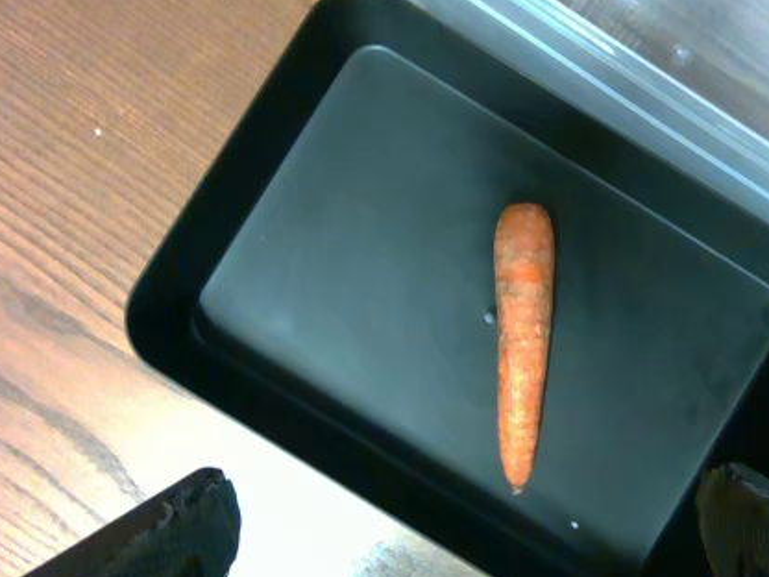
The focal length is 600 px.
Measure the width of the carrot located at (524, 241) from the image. 0.021 meters.
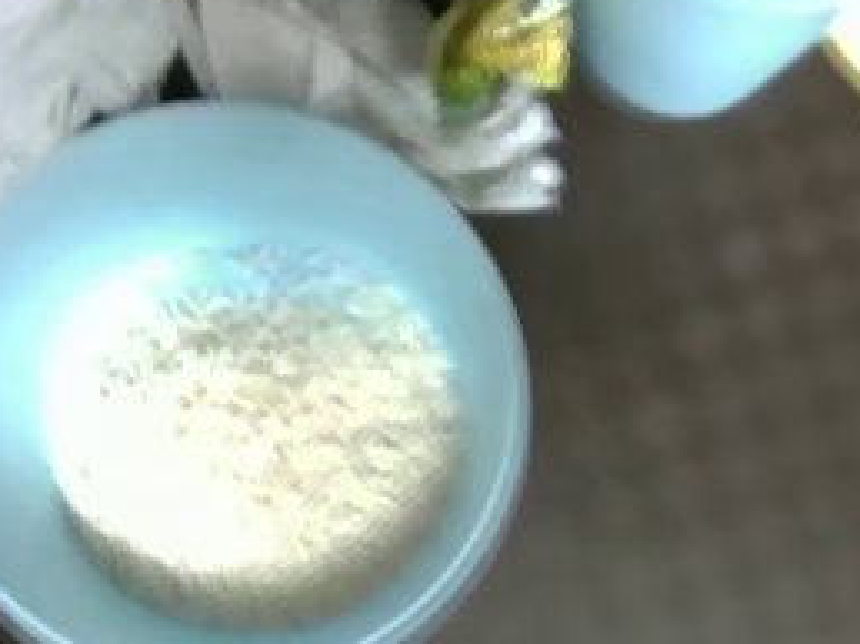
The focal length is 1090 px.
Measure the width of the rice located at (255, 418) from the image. 0.093 meters.
